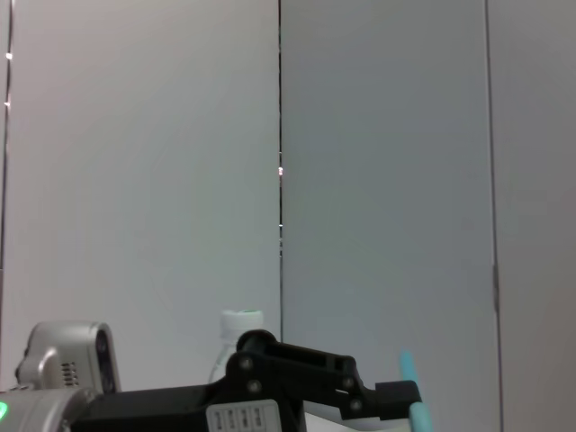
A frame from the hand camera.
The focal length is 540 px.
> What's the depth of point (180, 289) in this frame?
794 millimeters
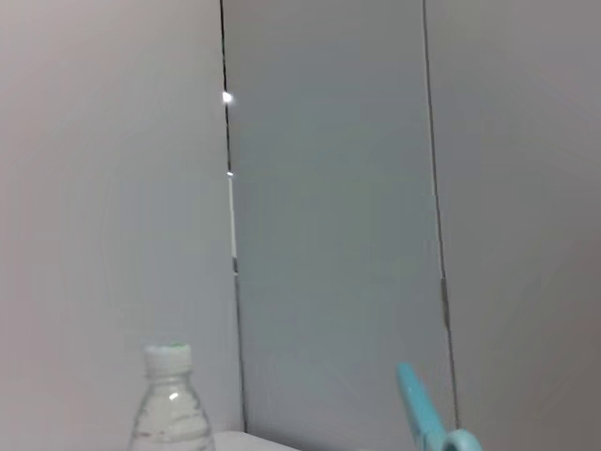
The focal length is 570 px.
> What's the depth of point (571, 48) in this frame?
471 millimeters
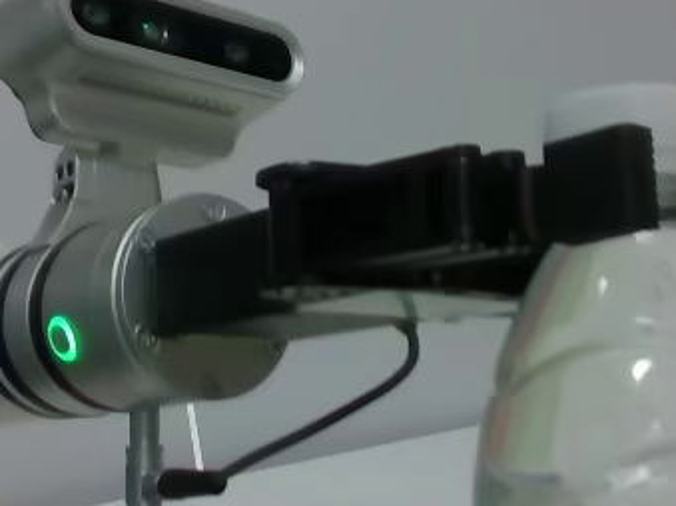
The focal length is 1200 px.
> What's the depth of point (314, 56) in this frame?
762 millimeters
